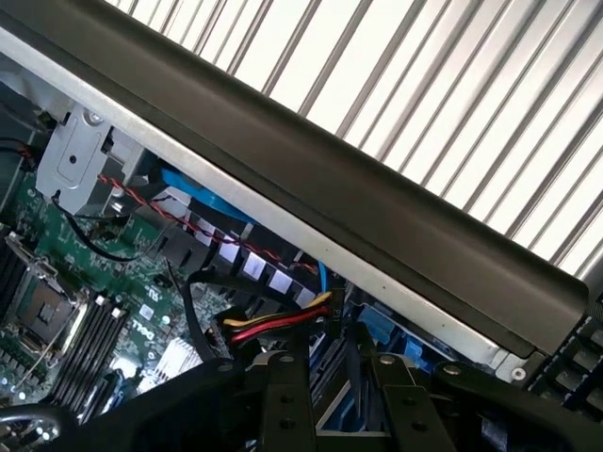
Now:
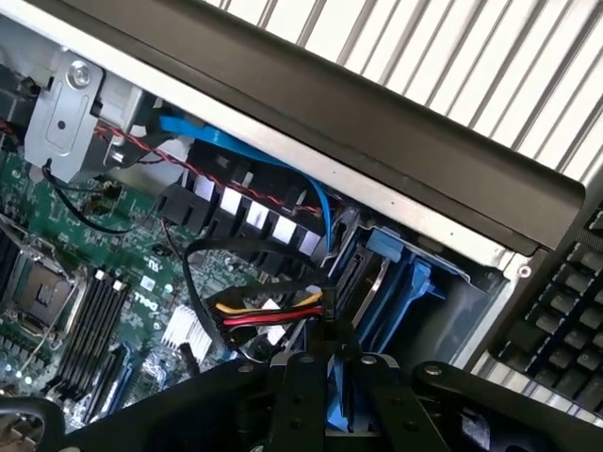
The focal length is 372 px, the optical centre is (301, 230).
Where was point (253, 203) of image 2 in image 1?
[251, 254]
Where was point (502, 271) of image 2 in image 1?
[494, 370]
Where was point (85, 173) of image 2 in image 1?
[91, 206]
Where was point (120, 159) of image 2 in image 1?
[118, 209]
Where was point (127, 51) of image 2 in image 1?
[133, 109]
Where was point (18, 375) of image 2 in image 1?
[13, 389]
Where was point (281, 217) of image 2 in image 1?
[278, 271]
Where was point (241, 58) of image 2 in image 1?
[242, 127]
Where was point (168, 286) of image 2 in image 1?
[165, 318]
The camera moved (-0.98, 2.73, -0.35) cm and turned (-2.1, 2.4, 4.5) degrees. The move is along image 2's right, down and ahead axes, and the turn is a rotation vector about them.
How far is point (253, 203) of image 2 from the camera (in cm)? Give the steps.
Same point in image 1: (251, 254)
Lens distortion: small
With the camera's turn undone = (251, 254) rotated by (2.1, -2.4, -4.5) degrees = (237, 245)
Disparity in y = 245 - 203 = 42 px
Pixels from centre = 245 - 230 = 15 px
Depth = (focal length · move down - pixels from centre · move ahead) / disparity = (372 · 2.73 - 15 · (-0.35)) / 42 = (1015.56 - (-5.25)) / 42 = 1020.81 / 42 = 24.3 cm
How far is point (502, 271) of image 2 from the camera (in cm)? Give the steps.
Same point in image 1: (494, 370)
Lens distortion: small
With the camera's turn undone = (494, 370) rotated by (2.1, -2.4, -4.5) degrees = (482, 338)
Disparity in y = 338 - 271 = 67 px
Pixels from centre = 338 - 230 = 108 px
Depth = (focal length · move down - pixels from centre · move ahead) / disparity = (372 · 2.73 - 108 · (-0.35)) / 67 = (1015.56 - (-37.8)) / 67 = 1053.36 / 67 = 15.7 cm
